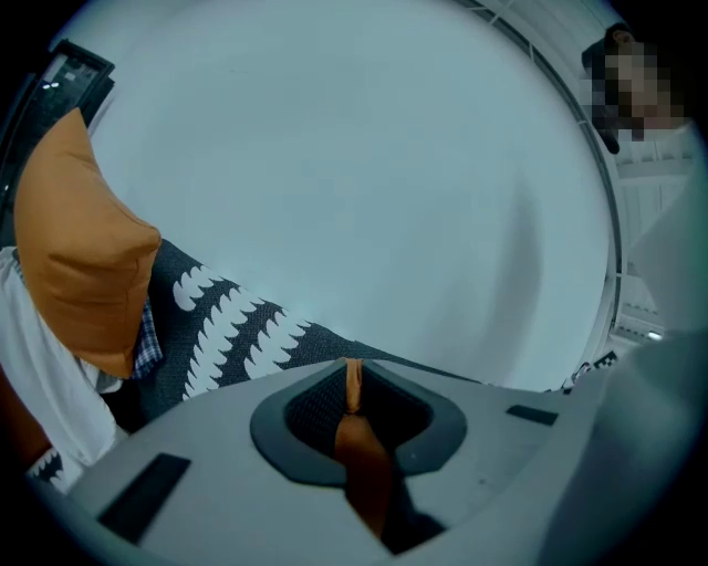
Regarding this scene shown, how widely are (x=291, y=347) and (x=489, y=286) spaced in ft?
1.270

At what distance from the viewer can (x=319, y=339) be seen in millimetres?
212

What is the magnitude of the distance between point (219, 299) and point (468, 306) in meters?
0.416

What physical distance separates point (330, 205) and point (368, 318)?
189 mm

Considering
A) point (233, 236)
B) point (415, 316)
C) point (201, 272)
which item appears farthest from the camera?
point (415, 316)

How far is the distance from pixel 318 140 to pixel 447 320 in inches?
15.41

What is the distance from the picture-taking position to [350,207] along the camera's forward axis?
0.244 m

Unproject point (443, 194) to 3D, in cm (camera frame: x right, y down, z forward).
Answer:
(16.2, -15.5, 25.9)

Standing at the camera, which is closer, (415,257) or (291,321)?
(291,321)

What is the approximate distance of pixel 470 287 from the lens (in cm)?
29.0

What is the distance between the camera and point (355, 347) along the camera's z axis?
24.1 cm

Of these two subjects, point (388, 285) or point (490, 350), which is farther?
point (490, 350)

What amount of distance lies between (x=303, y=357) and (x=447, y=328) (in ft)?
0.873

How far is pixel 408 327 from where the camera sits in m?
0.280

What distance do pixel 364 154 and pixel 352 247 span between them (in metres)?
0.158

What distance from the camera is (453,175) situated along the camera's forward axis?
0.842 ft

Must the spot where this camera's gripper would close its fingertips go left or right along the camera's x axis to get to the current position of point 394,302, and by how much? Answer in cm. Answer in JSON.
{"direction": "right", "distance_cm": 6.1}

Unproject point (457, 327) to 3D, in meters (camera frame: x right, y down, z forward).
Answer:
(0.211, 0.095, 0.297)

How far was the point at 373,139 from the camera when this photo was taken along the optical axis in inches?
9.16

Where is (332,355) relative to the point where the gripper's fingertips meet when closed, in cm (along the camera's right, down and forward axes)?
(-3.4, 4.6, 9.8)

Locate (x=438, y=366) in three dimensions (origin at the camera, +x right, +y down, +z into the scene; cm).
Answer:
(17.8, 17.8, 30.1)

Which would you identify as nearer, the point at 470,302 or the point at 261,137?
the point at 261,137

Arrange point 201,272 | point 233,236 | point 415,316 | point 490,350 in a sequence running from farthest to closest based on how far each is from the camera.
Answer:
point 490,350
point 415,316
point 233,236
point 201,272

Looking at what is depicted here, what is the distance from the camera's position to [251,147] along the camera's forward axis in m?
0.208

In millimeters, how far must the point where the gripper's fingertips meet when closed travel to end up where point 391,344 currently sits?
187

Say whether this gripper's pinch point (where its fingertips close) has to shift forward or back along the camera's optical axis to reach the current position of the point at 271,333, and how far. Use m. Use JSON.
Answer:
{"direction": "forward", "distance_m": 0.075}

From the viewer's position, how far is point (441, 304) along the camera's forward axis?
11.20 inches
